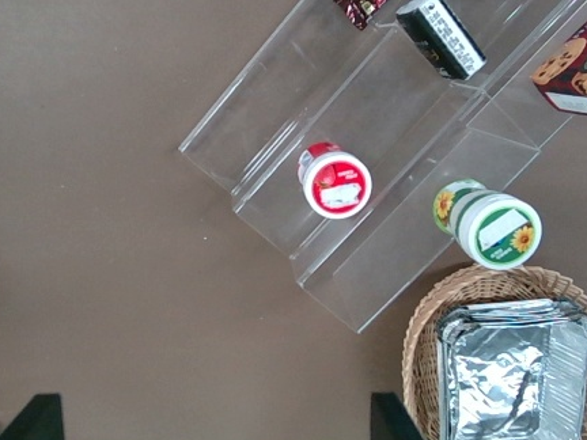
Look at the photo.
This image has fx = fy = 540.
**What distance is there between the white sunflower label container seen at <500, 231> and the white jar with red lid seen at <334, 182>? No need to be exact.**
roughly 12 centimetres

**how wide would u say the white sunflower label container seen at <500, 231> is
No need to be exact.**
roughly 5 centimetres

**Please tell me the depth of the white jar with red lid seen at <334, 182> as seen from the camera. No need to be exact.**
roughly 39 centimetres

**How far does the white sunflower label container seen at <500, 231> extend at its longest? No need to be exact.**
roughly 9 centimetres

